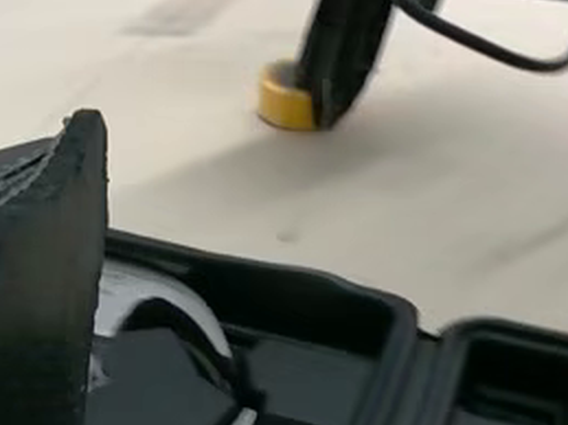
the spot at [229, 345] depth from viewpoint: 27 centimeters.
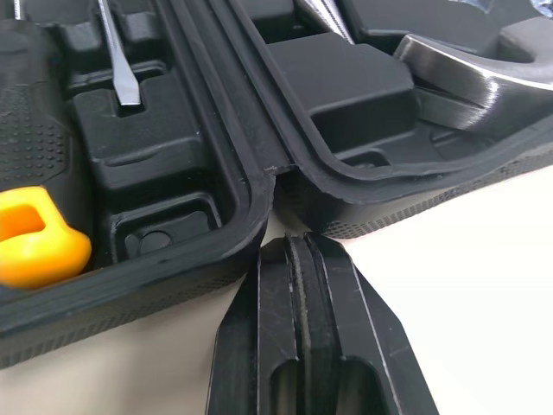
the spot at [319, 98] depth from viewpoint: 10 centimeters.
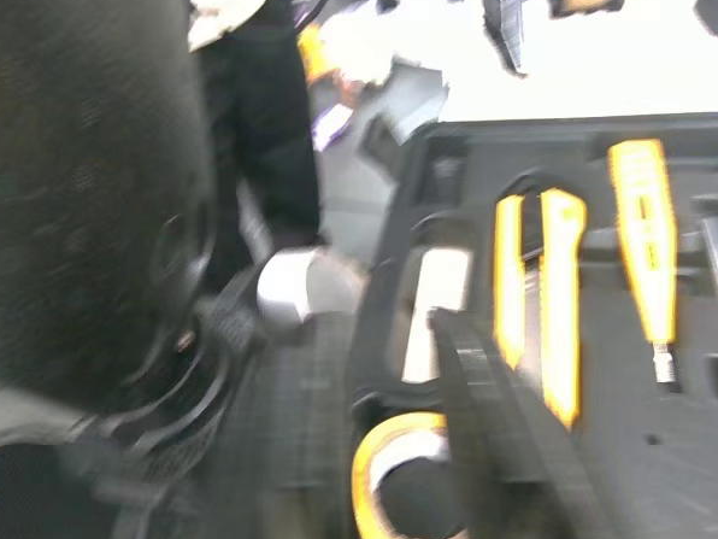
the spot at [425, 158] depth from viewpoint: 24 centimeters.
